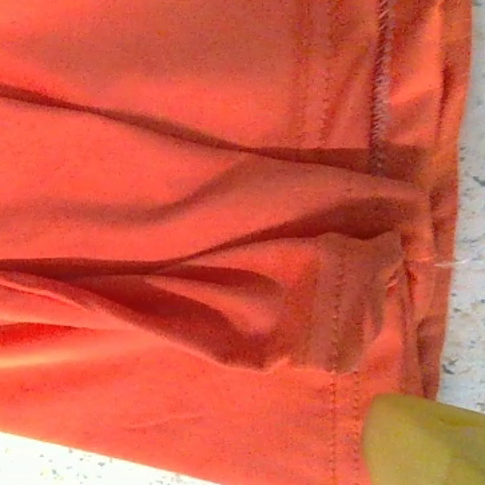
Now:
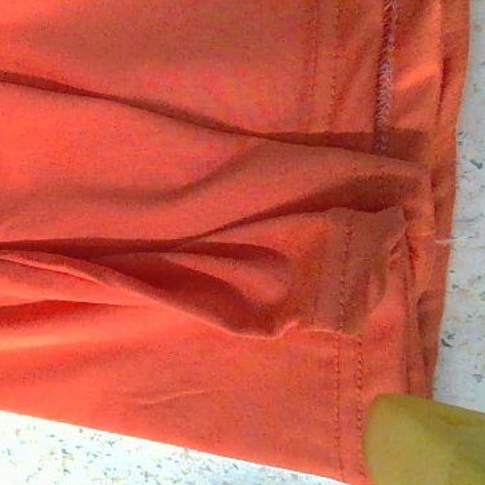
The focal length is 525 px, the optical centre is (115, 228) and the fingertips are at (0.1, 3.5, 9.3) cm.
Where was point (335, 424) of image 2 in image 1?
[330, 455]
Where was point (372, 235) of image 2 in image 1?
[366, 265]
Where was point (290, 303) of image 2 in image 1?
[281, 335]
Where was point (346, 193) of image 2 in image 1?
[340, 215]
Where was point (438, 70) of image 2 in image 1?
[438, 82]
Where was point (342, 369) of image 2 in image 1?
[338, 398]
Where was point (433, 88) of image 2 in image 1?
[432, 102]
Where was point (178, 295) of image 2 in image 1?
[162, 323]
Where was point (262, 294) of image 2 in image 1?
[252, 323]
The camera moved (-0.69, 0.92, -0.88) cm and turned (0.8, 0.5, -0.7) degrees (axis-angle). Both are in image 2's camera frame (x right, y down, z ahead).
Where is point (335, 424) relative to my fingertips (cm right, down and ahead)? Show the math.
Match in image 1: (330, 455)
Lens distortion: small
With the camera's turn undone = (330, 455) rotated by (-0.8, -0.5, 0.7) degrees = (323, 466)
Shift in y = 466 - 424 = 42 px
Pixels from centre = 466 - 228 = 238 px
Depth = (focal length * move down - pixels from centre * move ahead) / shift = (525 * 0.92 - 238 * (-0.88)) / 42 = (483 - (-209.44)) / 42 = 692.44 / 42 = 16.5 cm
Right of the camera = (x - centre x) * depth / focal length = (335 - 115) * 16.5 / 525 = 6.9 cm
Down from the camera = (y - centre y) * depth / focal length = (424 - 228) * 16.5 / 525 = 6.2 cm
From the fingertips = (right, down, depth) - fingertips = (6.9, 6.2, 16.5) - (0.1, 3.5, 9.3) = (6.8, 2.7, 7.2) cm
If I closed now, would that point be between the fingertips? no
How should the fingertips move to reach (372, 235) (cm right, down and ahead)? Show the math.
Match in image 1: (366, 265)
Lens distortion: small
With the camera's turn undone = (366, 265) rotated by (-0.8, -0.5, 0.7) degrees = (360, 275)
Shift in y = 275 - 235 = 40 px
Pixels from centre = 275 - 228 = 47 px
Depth = (focal length * move down - pixels from centre * move ahead) / shift = (525 * 0.92 - 47 * (-0.88)) / 40 = (483 - (-41.36)) / 40 = 524.36 / 40 = 13.1 cm
Right of the camera = (x - centre x) * depth / focal length = (372 - 115) * 13.1 / 525 = 6.4 cm
Down from the camera = (y - centre y) * depth / focal length = (235 - 228) * 13.1 / 525 = 0.2 cm
From the fingertips = (right, down, depth) - fingertips = (6.4, 0.2, 13.1) - (0.1, 3.5, 9.3) = (6.3, -3.3, 3.8) cm
If I closed now, would that point be between the fingertips? no
